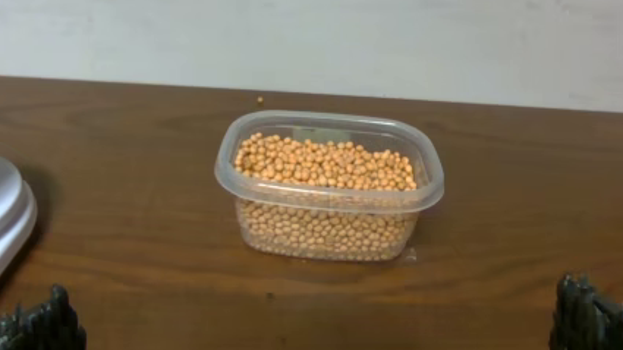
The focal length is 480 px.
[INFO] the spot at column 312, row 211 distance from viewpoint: 320mm
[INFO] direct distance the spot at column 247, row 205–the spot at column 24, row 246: 170mm
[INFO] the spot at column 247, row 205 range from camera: 329mm
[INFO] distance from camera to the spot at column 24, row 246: 346mm
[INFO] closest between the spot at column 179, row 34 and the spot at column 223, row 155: the spot at column 223, row 155
